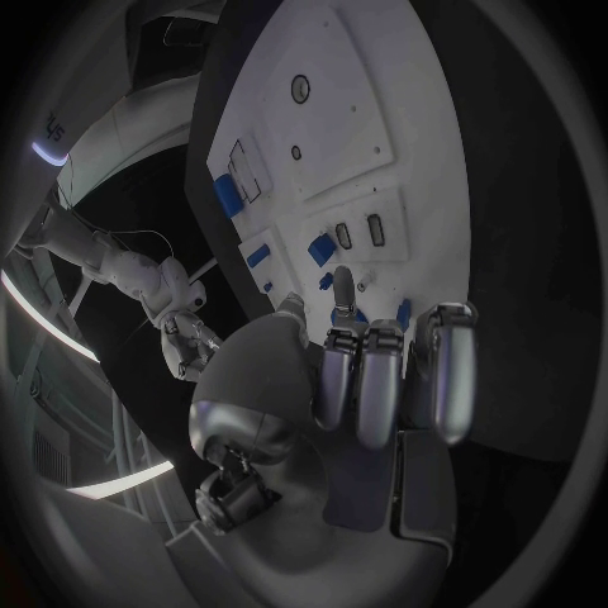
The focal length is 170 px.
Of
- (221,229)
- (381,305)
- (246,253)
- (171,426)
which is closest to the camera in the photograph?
(381,305)

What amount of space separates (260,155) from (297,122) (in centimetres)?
8.4

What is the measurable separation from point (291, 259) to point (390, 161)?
0.616 ft

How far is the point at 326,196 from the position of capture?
0.165 m

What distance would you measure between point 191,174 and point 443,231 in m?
0.596

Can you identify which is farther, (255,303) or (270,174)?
(255,303)

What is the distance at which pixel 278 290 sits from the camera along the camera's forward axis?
32.7 centimetres

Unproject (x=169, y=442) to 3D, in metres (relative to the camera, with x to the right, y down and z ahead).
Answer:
(-1.140, 0.901, 0.981)

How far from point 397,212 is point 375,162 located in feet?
0.115

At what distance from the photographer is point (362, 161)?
113 millimetres

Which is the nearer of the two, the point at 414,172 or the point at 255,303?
the point at 414,172

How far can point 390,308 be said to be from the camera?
0.181 metres

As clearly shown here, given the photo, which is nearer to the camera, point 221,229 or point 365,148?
point 365,148

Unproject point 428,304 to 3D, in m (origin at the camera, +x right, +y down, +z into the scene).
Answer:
(0.119, -0.002, 0.144)

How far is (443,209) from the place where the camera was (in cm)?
9.6

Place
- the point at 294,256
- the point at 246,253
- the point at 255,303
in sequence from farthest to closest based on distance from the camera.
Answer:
the point at 255,303
the point at 246,253
the point at 294,256

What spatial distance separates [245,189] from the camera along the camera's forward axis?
0.222m

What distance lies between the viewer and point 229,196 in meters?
0.252

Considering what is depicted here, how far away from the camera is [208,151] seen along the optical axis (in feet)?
0.893

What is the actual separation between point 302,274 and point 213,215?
1.118ft

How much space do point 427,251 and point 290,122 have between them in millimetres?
158

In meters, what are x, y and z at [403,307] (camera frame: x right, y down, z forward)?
(0.097, 0.000, 0.157)

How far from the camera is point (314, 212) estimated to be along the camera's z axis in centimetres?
18.6
